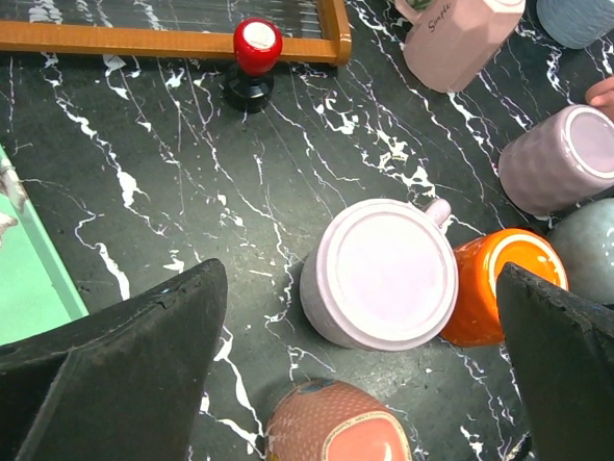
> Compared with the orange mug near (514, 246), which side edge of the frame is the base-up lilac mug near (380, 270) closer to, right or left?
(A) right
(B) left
(B)
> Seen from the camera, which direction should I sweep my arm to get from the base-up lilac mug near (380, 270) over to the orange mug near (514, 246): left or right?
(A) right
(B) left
(A)
